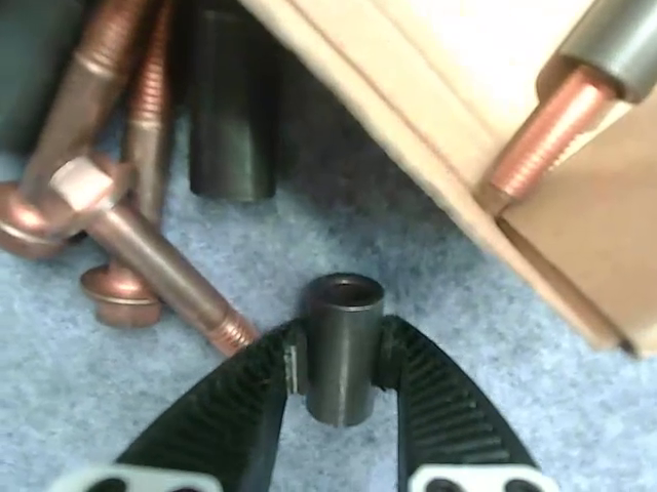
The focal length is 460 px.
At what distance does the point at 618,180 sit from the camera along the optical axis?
0.08 meters

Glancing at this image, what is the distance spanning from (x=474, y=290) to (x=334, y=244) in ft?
0.12

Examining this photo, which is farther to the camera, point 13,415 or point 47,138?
point 13,415

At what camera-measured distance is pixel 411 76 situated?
0.314 feet

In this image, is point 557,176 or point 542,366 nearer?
point 557,176

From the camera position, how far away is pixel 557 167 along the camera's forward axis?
10.0cm

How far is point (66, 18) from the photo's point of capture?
0.273 ft

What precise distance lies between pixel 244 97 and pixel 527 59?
0.188 feet

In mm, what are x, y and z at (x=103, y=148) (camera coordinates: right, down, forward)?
(-53, -22, 104)

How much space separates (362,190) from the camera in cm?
10.7

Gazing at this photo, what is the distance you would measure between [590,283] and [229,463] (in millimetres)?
65

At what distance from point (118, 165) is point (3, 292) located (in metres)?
0.06

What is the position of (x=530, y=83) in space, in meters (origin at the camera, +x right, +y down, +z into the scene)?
(0.039, -0.034, 0.096)

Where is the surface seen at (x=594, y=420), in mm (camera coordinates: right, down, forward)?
(72, 49, 131)

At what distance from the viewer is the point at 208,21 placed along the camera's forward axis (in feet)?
0.27

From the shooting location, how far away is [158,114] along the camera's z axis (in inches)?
3.71

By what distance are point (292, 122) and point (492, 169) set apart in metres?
0.04

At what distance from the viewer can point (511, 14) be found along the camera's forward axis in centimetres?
9.2

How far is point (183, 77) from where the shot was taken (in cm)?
9.6

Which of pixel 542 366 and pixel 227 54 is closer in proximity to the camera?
pixel 227 54

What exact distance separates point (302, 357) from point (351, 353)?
12mm
